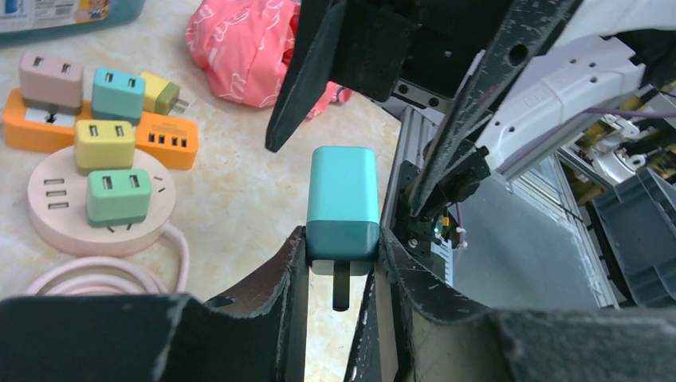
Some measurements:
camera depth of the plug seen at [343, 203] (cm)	12.6
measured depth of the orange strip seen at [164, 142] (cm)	35.6
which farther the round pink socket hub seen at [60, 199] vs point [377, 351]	point [377, 351]
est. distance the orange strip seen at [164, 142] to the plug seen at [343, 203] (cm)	30.1
